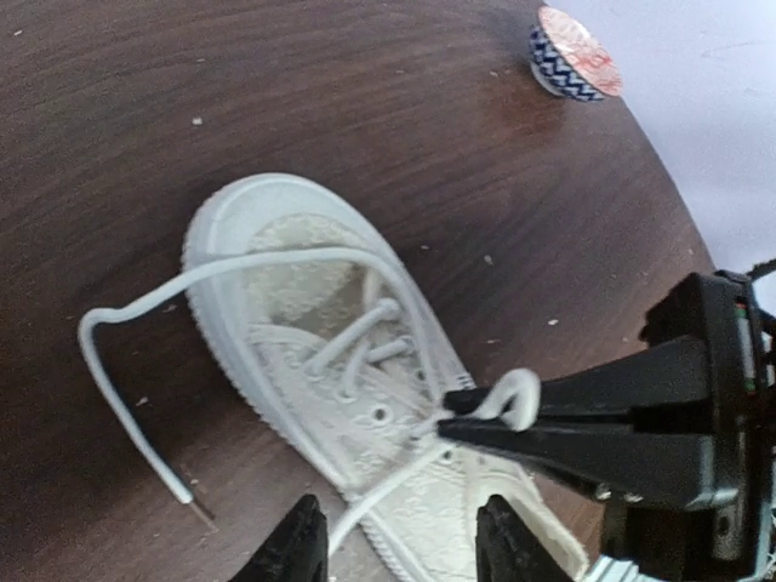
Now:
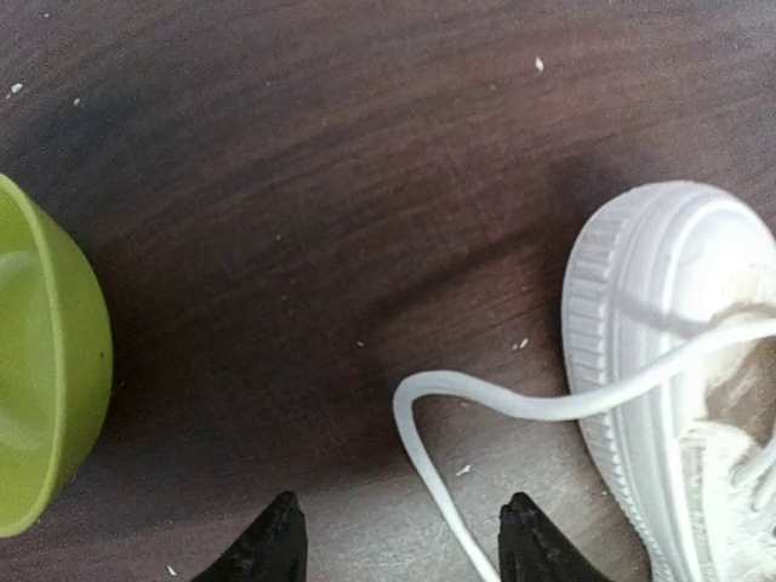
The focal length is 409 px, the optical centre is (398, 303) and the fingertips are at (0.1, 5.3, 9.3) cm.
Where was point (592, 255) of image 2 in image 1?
[187, 234]
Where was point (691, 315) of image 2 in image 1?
[229, 251]
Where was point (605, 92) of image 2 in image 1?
[250, 130]
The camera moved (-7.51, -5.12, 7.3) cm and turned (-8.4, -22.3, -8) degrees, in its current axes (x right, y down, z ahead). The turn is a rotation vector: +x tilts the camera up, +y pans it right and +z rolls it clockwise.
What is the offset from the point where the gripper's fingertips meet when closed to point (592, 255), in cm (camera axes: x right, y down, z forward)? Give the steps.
Match in image 1: (187, 234)
Lens distortion: too large to triangulate
Depth ~ 10.6 cm
Right of the camera ~ 5.5 cm
Down from the camera ~ -1.4 cm
Offset = (right, down, depth) - fingertips = (5.5, -1.4, 10.6) - (0.1, 5.3, 9.3) = (5.4, -6.7, 1.3) cm
Is that point where the fingertips would close? no
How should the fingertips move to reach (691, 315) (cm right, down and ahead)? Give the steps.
Match in image 1: (229, 251)
Lens distortion: too large to triangulate
Depth ~ 8.7 cm
Right of the camera ~ 7.6 cm
Down from the camera ~ 0.3 cm
Offset = (right, down, depth) - fingertips = (7.6, 0.3, 8.7) - (0.1, 5.3, 9.3) = (7.5, -5.0, -0.6) cm
Is that point where the fingertips would close? no
